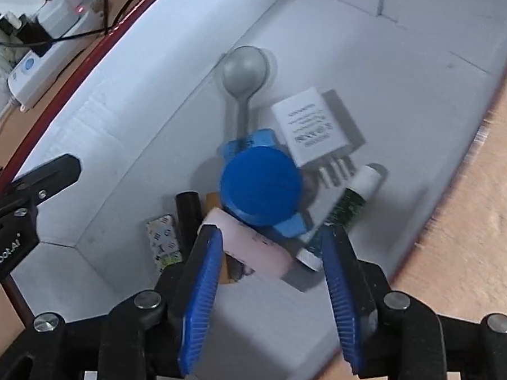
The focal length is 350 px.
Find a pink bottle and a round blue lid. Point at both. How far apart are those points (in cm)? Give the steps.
Pink bottle: at (243, 242), depth ≈ 19.0 cm
Round blue lid: at (262, 182), depth ≈ 20.6 cm
Gap in the image plane ≈ 3.4 cm
Depth gap = 20.6 - 19.0 = 1.6 cm
Distance = √(gap in the image plane² + depth gap²) = √(3.4² + 1.6²) = 3.8 cm
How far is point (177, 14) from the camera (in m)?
0.21
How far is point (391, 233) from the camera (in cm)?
20.4
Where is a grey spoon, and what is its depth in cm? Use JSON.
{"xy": [246, 67], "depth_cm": 25.5}
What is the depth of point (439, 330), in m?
0.06
